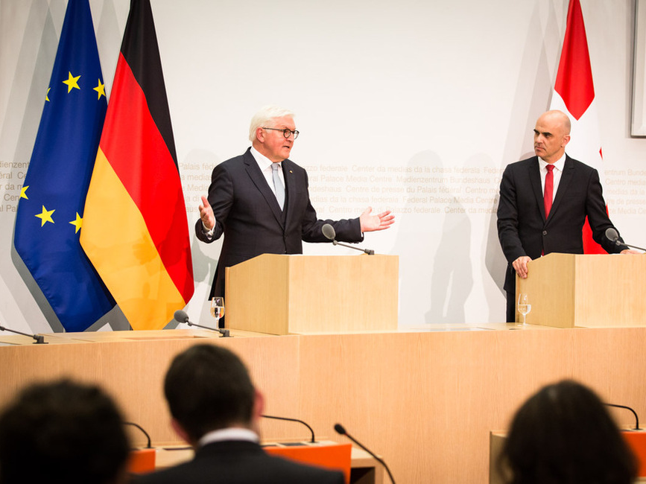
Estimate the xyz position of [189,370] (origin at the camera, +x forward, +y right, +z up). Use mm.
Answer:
(3518, -287, -277)

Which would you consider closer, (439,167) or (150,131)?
(150,131)

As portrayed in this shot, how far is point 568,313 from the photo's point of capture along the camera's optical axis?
25.9 feet

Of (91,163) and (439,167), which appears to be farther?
(439,167)

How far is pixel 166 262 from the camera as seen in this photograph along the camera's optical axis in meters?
10.6

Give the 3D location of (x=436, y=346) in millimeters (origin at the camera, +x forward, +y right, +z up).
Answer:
(7246, 503, -465)

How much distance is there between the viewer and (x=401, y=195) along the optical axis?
12.6 metres

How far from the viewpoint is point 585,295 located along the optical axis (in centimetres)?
789

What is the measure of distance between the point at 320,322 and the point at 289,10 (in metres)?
5.38

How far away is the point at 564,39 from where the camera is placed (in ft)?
42.3

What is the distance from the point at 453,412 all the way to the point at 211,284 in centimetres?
478

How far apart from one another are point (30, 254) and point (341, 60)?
324 cm

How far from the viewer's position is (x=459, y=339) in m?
7.31

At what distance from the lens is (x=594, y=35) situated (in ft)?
43.6

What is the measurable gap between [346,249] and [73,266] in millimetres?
2951

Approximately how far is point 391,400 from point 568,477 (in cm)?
424

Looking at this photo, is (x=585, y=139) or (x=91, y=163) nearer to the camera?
(x=91, y=163)

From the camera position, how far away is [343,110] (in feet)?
40.5

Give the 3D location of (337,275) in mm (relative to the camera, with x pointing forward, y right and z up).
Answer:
(7207, 66, -146)

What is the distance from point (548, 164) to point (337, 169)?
2.26 meters

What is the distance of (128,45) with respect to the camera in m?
10.8
